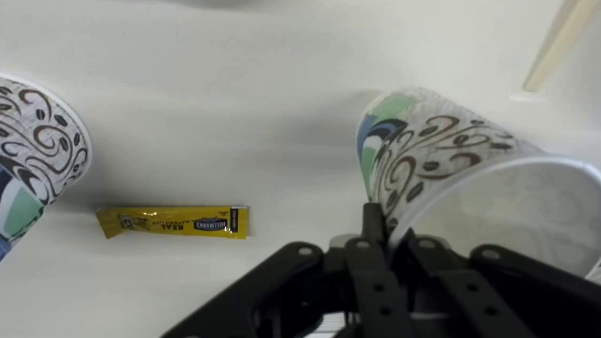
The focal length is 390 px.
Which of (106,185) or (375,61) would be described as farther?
(106,185)

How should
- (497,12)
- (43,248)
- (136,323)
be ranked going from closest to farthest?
(497,12), (43,248), (136,323)

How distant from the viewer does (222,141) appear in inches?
10.54

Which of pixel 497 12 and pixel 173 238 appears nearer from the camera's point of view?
pixel 497 12

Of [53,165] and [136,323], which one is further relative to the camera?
[136,323]

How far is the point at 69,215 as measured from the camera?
301 mm

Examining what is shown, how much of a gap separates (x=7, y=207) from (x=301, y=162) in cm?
17.0

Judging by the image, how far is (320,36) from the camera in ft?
0.75

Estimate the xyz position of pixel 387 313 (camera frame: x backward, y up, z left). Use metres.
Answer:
(-0.088, -0.033, -0.020)

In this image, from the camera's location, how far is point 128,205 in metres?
0.30

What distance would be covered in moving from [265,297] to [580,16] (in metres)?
0.25

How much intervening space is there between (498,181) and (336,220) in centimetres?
15.5

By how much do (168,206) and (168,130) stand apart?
0.07m

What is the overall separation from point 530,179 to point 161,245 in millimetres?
274

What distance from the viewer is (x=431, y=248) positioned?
0.13 metres

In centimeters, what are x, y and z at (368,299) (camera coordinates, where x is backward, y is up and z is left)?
(-9.1, -3.1, -1.6)

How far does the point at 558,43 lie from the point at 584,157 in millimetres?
105

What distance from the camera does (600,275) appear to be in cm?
19.0

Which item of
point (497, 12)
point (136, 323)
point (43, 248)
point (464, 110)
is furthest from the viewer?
point (136, 323)

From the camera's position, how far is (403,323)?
0.271 feet

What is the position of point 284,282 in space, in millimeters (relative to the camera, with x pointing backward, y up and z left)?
(-106, -31, 4)

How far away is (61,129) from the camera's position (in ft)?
0.79

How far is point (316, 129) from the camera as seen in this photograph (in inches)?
10.43
